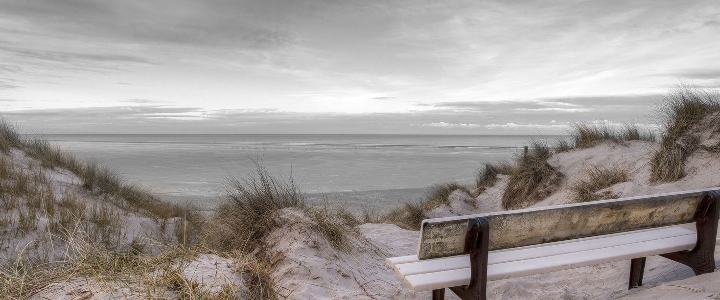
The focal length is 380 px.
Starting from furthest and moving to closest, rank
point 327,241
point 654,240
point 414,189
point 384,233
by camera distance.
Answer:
point 414,189 → point 384,233 → point 327,241 → point 654,240

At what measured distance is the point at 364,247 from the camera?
4.54 m

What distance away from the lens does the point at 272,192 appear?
15.7 feet

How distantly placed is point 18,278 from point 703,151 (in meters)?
8.91

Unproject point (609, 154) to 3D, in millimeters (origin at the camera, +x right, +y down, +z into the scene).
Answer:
(5772, 115, 8937)

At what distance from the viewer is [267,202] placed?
4455 millimetres

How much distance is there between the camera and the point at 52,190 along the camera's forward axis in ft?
19.7

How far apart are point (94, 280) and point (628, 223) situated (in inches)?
146

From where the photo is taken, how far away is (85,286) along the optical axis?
2.69 metres

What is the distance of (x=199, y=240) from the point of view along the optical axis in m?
5.29

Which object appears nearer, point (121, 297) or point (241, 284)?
point (121, 297)

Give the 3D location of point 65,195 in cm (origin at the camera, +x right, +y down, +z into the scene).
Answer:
(-472, 73, 616)

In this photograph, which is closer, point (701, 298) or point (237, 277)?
point (701, 298)

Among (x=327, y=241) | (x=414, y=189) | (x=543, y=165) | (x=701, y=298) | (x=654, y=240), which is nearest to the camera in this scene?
(x=701, y=298)

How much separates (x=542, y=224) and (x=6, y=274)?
389cm

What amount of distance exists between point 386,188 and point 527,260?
10743mm

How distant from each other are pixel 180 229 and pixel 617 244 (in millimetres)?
6235

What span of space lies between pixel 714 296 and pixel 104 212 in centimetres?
673

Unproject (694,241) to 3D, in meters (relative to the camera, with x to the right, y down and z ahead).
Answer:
(2.47, 0.68, 2.87)

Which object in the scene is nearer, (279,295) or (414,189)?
(279,295)

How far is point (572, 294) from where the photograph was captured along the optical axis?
3.53 m

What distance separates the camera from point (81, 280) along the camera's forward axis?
2767 millimetres

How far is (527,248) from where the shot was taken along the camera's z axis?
2.69m
